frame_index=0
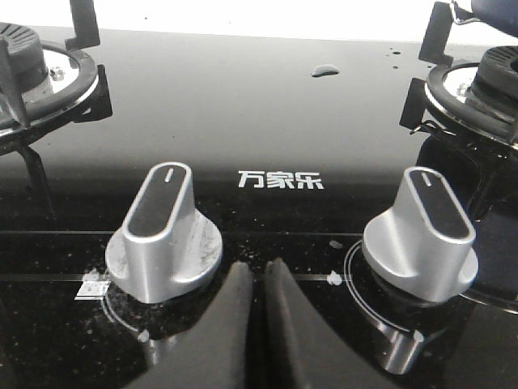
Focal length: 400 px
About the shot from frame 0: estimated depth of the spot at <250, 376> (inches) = 3
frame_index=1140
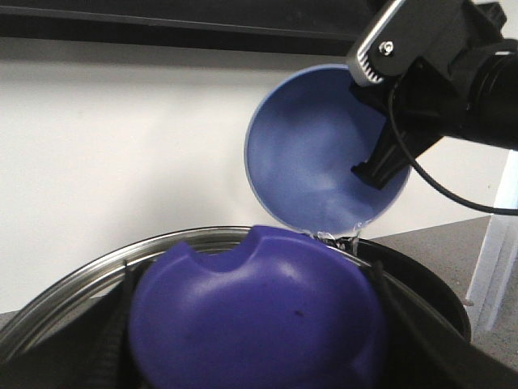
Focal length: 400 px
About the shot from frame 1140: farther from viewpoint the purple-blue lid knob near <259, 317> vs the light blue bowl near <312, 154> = light blue bowl
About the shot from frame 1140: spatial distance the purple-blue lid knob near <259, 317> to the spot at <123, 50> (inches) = 15
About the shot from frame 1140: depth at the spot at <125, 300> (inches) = 3
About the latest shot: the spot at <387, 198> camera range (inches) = 13
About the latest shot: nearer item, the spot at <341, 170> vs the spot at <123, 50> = spot at <341, 170>
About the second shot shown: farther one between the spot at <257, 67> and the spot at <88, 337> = spot at <257, 67>
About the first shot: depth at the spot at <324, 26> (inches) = 20
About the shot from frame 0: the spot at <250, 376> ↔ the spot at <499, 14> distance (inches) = 12
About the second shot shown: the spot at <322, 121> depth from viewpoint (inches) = 14
